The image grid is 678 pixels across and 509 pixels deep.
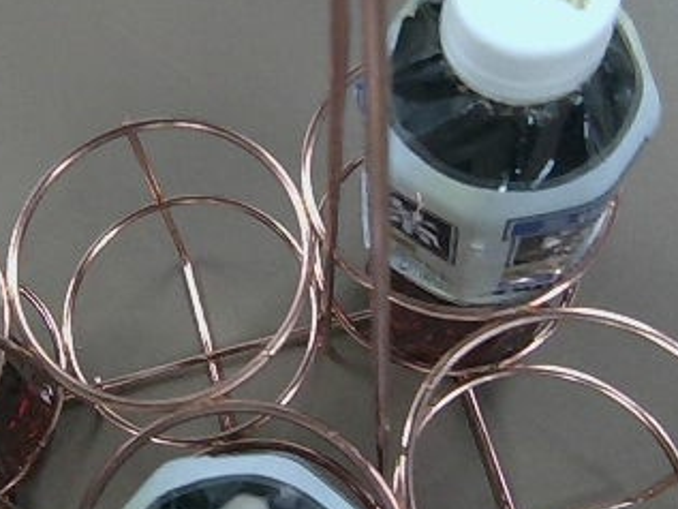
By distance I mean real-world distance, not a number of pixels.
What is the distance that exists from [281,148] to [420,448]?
0.13 m

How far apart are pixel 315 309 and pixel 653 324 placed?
0.444ft

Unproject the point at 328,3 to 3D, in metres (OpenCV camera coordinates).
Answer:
(-0.005, -0.111, 0.438)

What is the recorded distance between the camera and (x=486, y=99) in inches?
8.10

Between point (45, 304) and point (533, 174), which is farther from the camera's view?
point (45, 304)

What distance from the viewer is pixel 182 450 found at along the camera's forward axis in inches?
14.51

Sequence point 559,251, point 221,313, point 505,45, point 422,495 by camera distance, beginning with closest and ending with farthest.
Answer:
1. point 505,45
2. point 559,251
3. point 422,495
4. point 221,313

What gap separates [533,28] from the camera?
0.600ft

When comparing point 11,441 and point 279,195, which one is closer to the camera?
point 11,441

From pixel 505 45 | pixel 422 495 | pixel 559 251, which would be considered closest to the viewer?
pixel 505 45

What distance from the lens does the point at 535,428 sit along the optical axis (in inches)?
14.64

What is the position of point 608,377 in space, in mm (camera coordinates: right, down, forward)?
(97, 45, 378)

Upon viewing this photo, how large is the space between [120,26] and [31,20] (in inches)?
1.69

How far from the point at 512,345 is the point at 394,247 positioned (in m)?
0.10

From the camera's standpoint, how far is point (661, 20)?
0.43 meters

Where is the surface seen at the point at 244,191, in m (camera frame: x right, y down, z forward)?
(-0.039, -0.026, 0.408)

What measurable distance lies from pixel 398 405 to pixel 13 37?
23.7 cm

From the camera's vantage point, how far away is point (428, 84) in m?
0.21

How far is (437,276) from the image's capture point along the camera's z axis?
0.27 meters

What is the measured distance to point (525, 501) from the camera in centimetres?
36.3

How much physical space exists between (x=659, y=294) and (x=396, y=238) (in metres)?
0.17

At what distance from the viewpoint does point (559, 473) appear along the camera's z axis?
1.202 feet
